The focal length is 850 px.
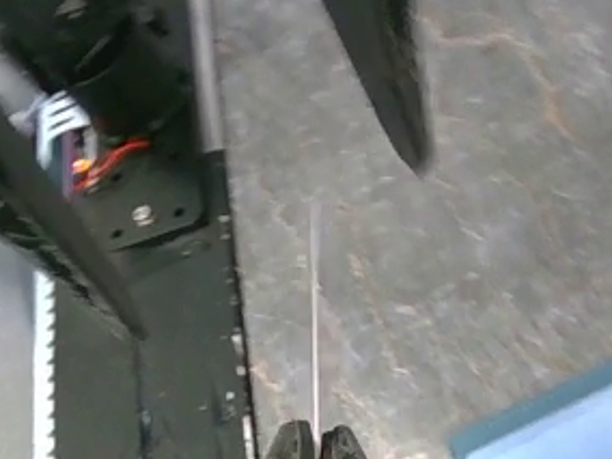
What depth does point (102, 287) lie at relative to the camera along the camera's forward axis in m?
0.182

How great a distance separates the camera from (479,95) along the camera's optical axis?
0.459 meters

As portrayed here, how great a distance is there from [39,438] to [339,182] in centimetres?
21.5

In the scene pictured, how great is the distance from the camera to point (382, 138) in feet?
1.539

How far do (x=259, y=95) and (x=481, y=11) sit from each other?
13.6 centimetres

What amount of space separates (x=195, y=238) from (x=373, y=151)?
0.111m

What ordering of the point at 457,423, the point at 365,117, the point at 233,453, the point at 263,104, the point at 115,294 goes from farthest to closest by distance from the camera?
the point at 263,104
the point at 365,117
the point at 233,453
the point at 457,423
the point at 115,294

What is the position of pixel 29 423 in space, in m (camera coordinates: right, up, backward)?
(-0.154, -0.108, -0.463)

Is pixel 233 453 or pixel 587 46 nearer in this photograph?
pixel 233 453

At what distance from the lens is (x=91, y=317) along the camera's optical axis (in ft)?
1.575

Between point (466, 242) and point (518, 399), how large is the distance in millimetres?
86

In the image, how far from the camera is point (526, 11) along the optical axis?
0.474 meters

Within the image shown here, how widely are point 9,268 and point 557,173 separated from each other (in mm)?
328

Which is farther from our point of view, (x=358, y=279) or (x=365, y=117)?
(x=365, y=117)

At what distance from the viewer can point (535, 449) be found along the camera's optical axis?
347 mm

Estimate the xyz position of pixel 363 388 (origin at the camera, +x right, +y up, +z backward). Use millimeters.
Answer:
(27, -77, -401)

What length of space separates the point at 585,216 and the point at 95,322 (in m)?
0.269

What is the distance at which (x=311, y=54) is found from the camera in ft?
1.702

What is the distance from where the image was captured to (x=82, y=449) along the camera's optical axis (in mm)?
440

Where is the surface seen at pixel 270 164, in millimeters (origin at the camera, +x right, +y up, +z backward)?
(-20, 36, -491)

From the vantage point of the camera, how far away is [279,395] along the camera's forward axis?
1.367ft

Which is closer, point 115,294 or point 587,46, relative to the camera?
point 115,294

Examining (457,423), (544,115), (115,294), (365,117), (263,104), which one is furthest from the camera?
(263,104)
